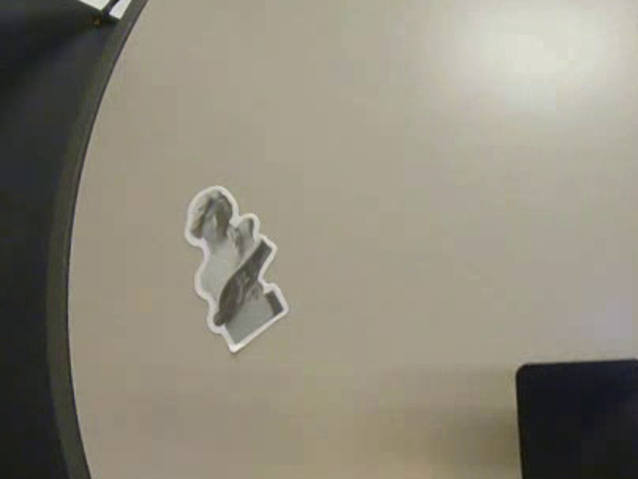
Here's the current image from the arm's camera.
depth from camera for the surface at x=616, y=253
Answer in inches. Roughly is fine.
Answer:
Approx. 5 in
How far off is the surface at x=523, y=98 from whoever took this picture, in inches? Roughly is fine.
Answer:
Approx. 6 in
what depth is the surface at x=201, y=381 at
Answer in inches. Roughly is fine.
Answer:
Approx. 7 in
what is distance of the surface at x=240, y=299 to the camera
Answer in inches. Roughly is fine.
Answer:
Approx. 7 in
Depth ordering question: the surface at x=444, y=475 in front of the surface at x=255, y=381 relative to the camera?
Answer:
Yep
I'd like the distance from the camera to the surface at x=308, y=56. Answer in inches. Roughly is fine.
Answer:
Approx. 8 in
